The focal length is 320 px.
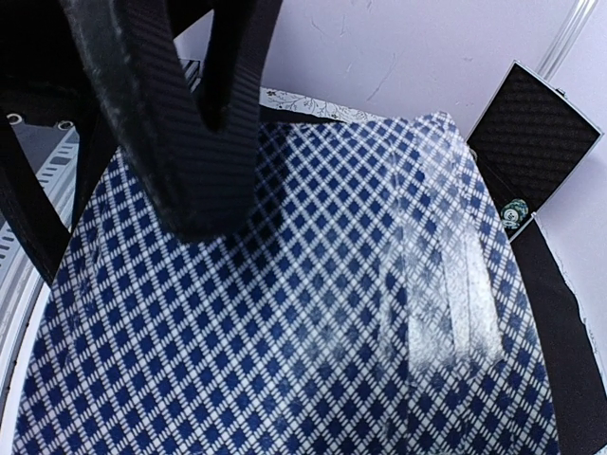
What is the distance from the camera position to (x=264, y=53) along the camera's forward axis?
0.06 m

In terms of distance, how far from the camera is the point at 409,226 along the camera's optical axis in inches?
2.45

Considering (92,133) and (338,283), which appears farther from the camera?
(92,133)

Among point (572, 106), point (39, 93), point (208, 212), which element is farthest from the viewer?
point (572, 106)

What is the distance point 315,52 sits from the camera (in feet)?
1.90

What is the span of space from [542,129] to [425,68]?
0.28 metres

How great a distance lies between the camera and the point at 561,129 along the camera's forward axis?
1.332ft

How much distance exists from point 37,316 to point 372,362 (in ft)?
1.00

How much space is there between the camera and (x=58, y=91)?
7.1 cm

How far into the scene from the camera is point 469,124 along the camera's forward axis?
0.69m

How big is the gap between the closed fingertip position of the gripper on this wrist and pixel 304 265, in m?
0.06

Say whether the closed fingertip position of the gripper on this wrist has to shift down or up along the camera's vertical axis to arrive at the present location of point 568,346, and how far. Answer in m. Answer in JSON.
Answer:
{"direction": "down", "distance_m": 0.134}

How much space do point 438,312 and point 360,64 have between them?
65.0 centimetres

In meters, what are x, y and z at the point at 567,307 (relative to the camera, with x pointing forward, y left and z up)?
(0.412, -0.447, -0.140)

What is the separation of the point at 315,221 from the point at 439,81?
69.8 cm

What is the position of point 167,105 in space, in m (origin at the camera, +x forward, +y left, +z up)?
(0.038, 0.018, 0.016)

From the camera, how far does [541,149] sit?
452 millimetres

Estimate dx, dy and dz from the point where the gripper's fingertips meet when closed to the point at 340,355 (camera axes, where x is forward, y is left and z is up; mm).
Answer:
(-43, -4, 31)

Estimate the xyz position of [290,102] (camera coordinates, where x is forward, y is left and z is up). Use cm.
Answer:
(54.9, 2.6, 21.9)

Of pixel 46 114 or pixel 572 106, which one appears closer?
pixel 46 114

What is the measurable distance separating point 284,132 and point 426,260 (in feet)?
0.14

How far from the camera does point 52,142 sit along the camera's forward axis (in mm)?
339

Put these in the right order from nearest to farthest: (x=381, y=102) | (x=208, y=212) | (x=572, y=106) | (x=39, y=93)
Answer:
(x=208, y=212) → (x=39, y=93) → (x=572, y=106) → (x=381, y=102)

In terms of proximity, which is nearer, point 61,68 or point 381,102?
point 61,68

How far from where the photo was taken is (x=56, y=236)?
0.204 ft

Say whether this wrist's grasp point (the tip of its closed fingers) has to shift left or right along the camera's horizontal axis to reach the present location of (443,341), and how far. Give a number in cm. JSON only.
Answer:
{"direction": "right", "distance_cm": 2.3}

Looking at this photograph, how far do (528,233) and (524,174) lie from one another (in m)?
0.11
